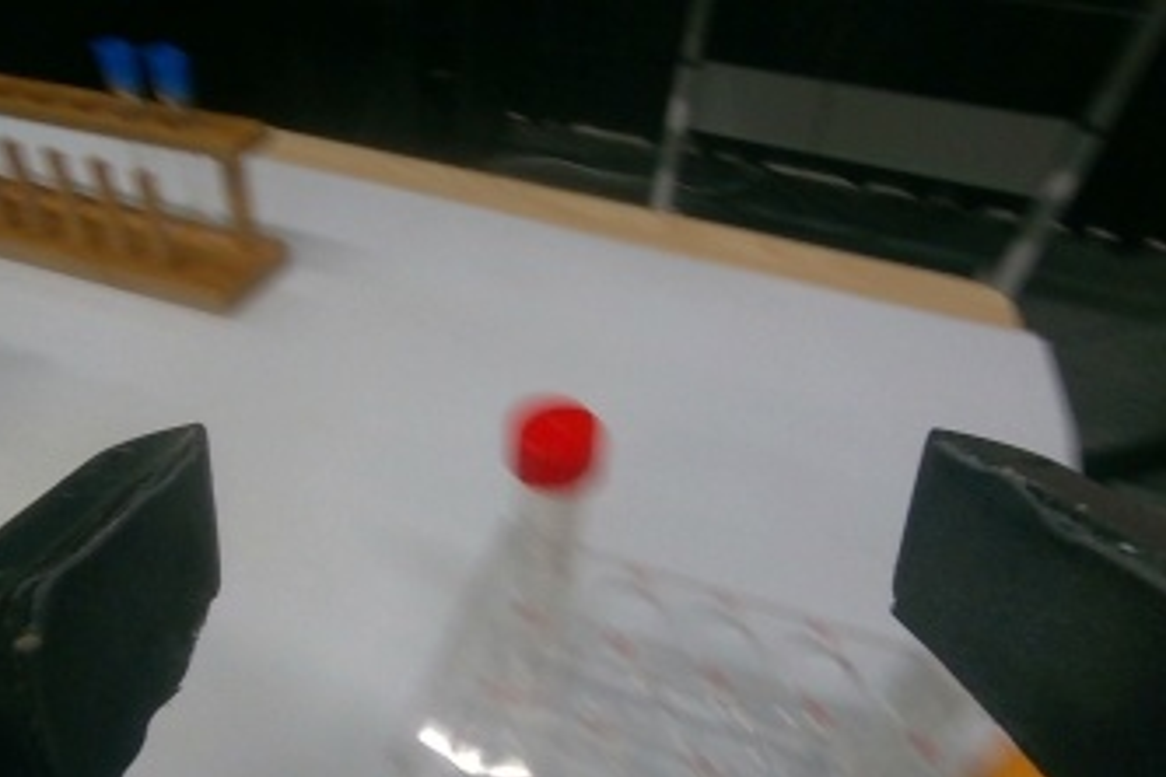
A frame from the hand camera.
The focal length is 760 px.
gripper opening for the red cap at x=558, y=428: 1.7 cm.
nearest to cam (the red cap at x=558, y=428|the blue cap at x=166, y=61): The red cap.
